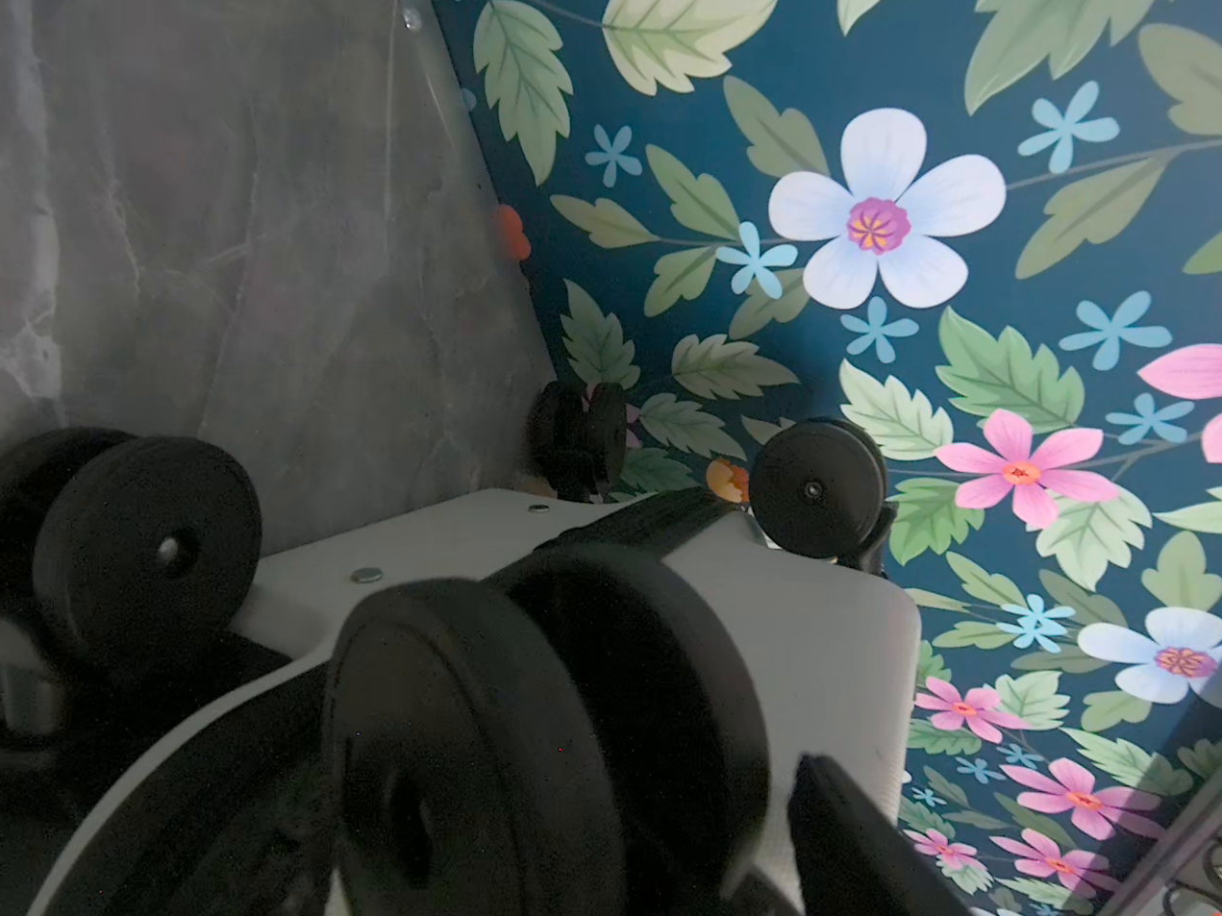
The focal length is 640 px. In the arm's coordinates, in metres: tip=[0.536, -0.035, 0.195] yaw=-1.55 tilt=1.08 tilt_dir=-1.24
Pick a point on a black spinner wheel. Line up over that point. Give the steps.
Black spinner wheel: at (487, 774)
Going straight down, the gripper lands at: (103, 607)
Offset right in the image ≈ -0.015 m (measured parallel to the ground, though from here the point appears right of the landing spot)
Offset up in the image ≈ 0.012 m (measured parallel to the ground, though from here the point appears below the landing spot)
Image right, in the arm's axes = (cos(yaw), sin(yaw)) = (cos(-1.55), sin(-1.55)) = (0.021, -1.000)
Image up, in the arm's axes = (-sin(yaw), cos(yaw)) = (1.000, 0.021)
Move = offset right · image right + offset up · image up = -0.015 · (0.021, -1.000) + 0.012 · (1.000, 0.021) = (0.012, 0.015) m
Target = tip + move = (0.536, -0.035) + (0.012, 0.015) = (0.548, -0.020) m
Length of the move = √(0.012² + 0.015²) = 0.019 m
Lined up already (within 0.02 m)? 0.019 < 0.02, so yes
